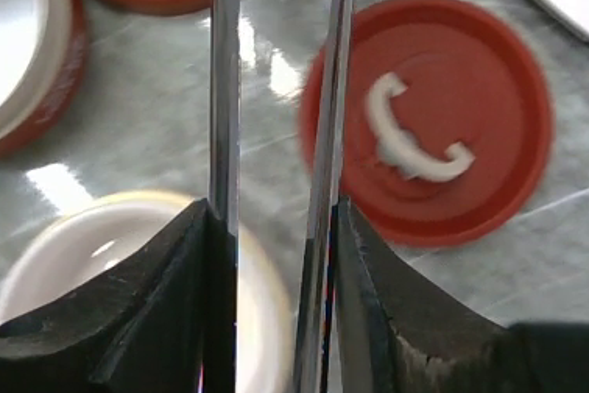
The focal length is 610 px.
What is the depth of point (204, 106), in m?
0.291
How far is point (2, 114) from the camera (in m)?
0.240
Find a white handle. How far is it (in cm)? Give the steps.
Pixel: (398, 145)
Edges: (368, 95), (451, 180)
Size in pixels = √((451 − 368)² + (180 − 95)²) = 119 px
True size ≈ 5.0 cm
Depth = focal length × true size / size in pixels = 610 × 5.0 / 119 = 25.6 cm
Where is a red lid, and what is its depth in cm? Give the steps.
Pixel: (466, 83)
Edges: (442, 245), (456, 1)
Size in pixels = √((456 − 442)² + (245 − 1)²) = 244 px
True size ≈ 11.0 cm
Depth = focal length × true size / size in pixels = 610 × 11.0 / 244 = 27.5 cm
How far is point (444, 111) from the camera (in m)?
0.277
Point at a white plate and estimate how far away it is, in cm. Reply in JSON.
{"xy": [92, 239], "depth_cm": 25.1}
